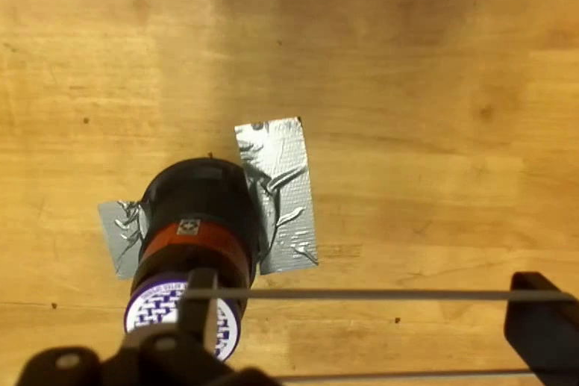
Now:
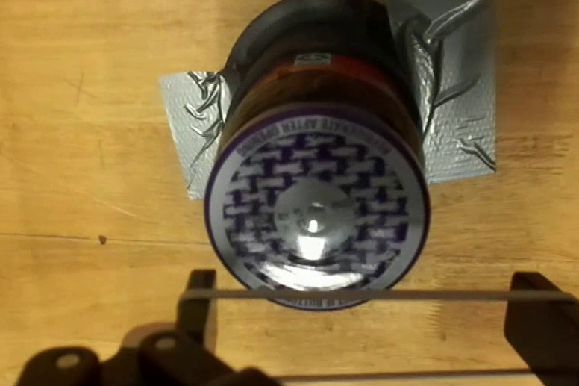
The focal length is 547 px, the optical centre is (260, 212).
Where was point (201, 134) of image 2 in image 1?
[126, 238]
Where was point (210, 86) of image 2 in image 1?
[132, 210]
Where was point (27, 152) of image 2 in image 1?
[0, 247]
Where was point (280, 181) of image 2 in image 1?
[164, 310]
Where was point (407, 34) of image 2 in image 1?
[257, 186]
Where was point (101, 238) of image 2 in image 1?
[53, 304]
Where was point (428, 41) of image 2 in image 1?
[270, 190]
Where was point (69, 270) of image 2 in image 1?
[28, 326]
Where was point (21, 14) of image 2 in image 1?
[0, 161]
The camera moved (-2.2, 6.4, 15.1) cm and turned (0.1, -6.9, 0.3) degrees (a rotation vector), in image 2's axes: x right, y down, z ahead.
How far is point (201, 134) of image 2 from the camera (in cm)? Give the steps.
In image 1: (126, 238)
Lens distortion: small
Without the rotation = (126, 238) rotated by (-0.1, 6.9, -0.3) degrees = (194, 239)
Disparity in y = 239 - 134 = 105 px
Pixels from centre = 239 - 212 = 27 px
Depth = (focal length × move down - pixels from centre × move ahead) / disparity = (547 × 6.4 - 27 × 15.1) / 105 = (3500.8 - 407.7) / 105 = 3093.1 / 105 = 29.5 cm
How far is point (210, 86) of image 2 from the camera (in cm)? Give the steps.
In image 1: (132, 210)
Lens distortion: small
Without the rotation = (132, 210) rotated by (-0.1, 6.9, -0.3) degrees = (200, 211)
Disparity in y = 211 - 86 = 125 px
Pixels from centre = 211 - 212 = -1 px
Depth = (focal length × move down - pixels from centre × move ahead) / disparity = (547 × 6.4 - (-1) × 15.1) / 125 = (3500.8 - (-15.1)) / 125 = 3515.9 / 125 = 28.1 cm
